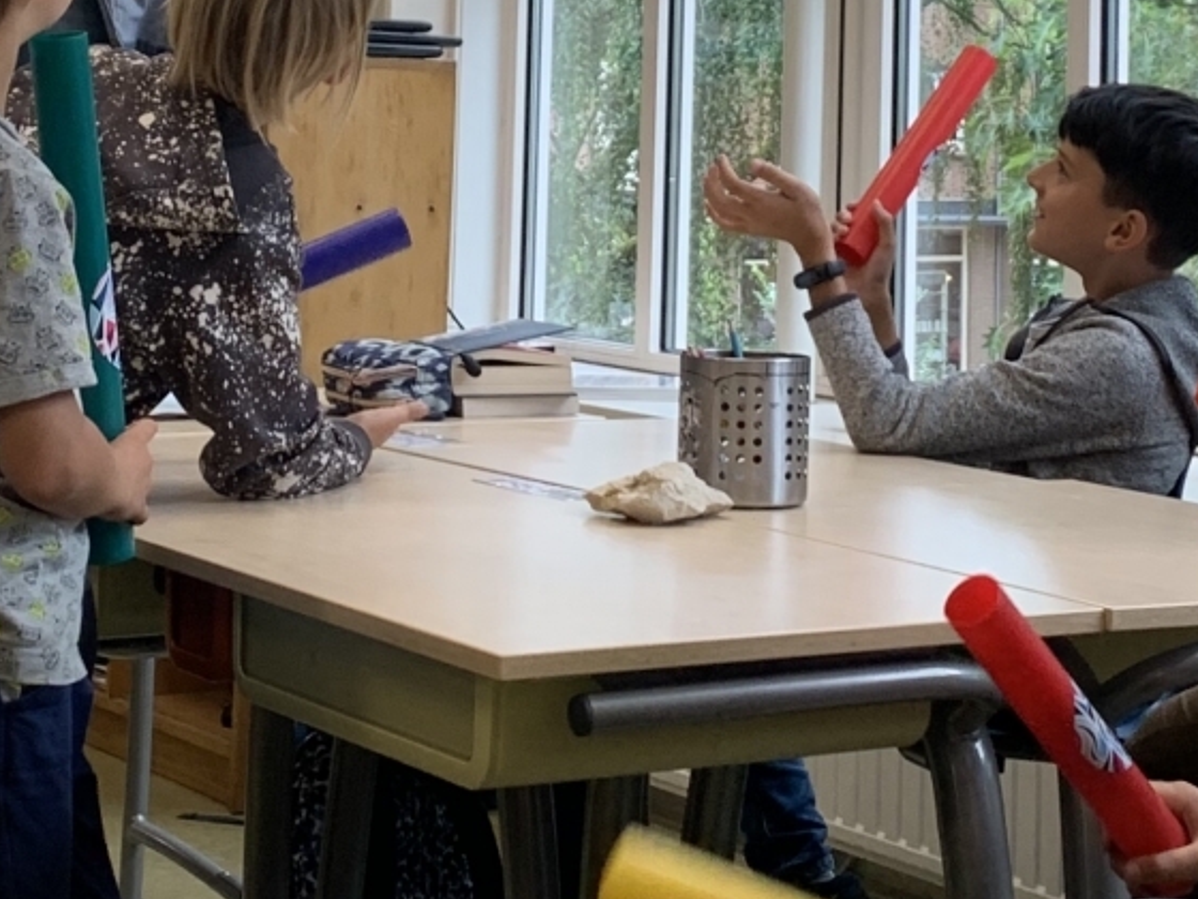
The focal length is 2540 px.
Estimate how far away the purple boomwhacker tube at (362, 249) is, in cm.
265.8
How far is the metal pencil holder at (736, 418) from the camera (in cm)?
237.1
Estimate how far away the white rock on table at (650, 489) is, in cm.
225.0
